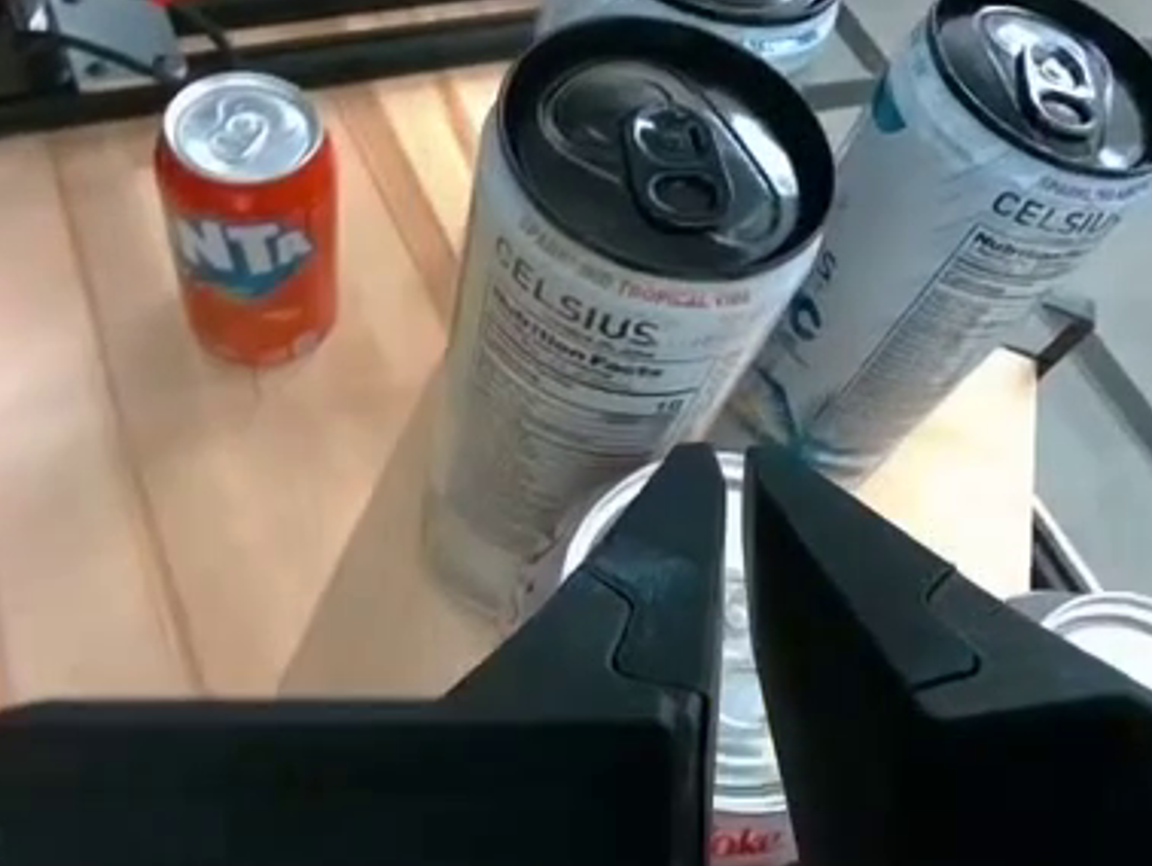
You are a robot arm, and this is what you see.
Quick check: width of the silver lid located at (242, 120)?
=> Approximately 5.3 cm.
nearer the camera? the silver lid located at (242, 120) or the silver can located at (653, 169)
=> The nearer one is the silver can.
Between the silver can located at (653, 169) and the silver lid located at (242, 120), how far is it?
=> About 26.4 cm, straight-line.
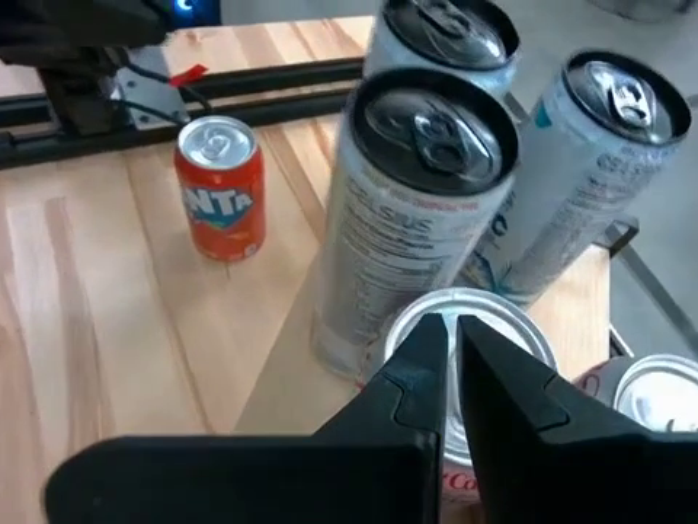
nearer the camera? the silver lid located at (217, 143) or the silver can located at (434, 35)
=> The nearer one is the silver can.
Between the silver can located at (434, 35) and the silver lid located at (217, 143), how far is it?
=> About 23.5 cm, straight-line.
